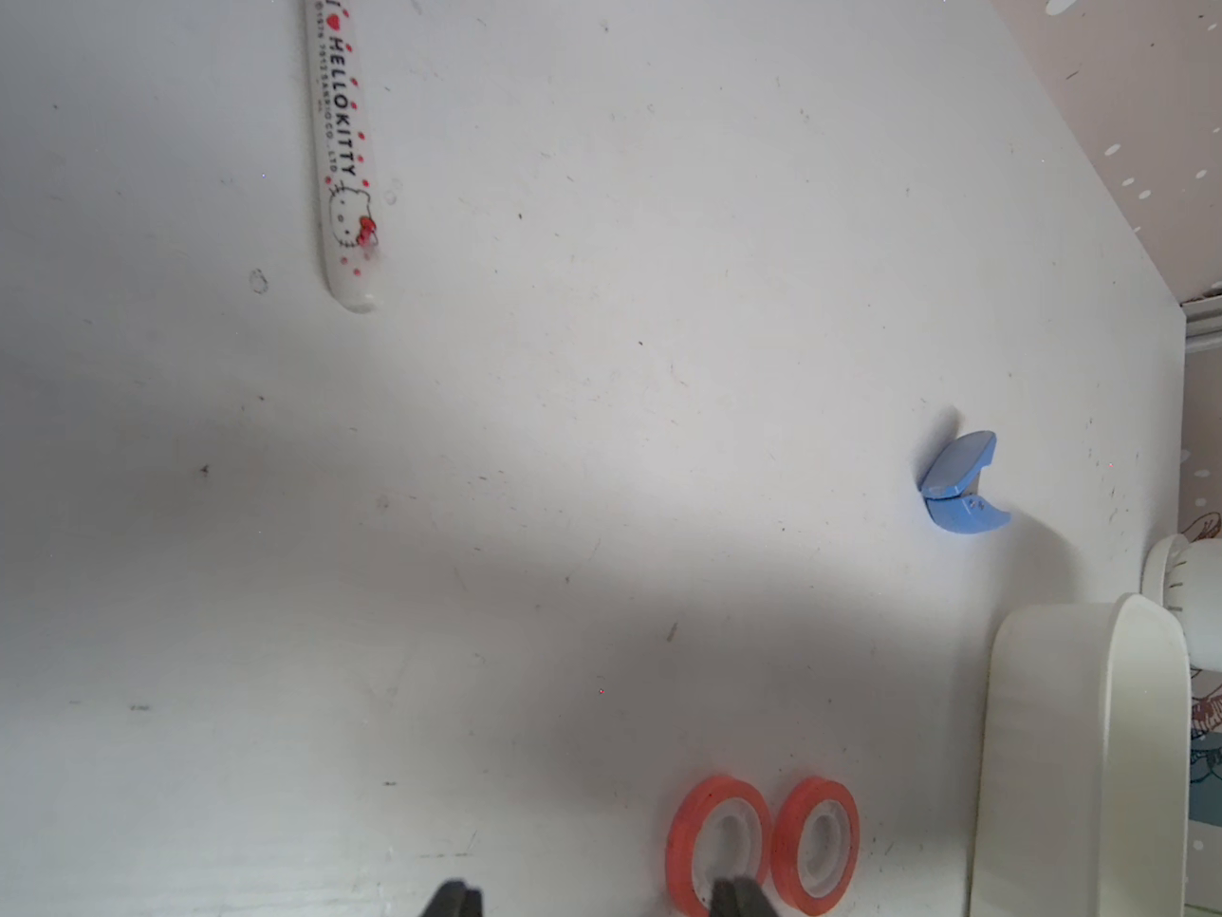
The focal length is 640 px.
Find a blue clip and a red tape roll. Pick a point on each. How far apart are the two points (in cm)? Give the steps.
Blue clip: pixel (963, 513), depth ≈ 34.4 cm
Red tape roll: pixel (805, 805), depth ≈ 27.8 cm
Gap across the image ≈ 16.2 cm
Depth gap = 34.4 − 27.8 = 6.6 cm
Total distance = √(gap across the image² + depth gap²) = √(16.2² + 6.6²) = 17.5 cm
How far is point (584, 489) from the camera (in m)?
0.219
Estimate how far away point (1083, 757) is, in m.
0.334
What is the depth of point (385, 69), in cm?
18.2
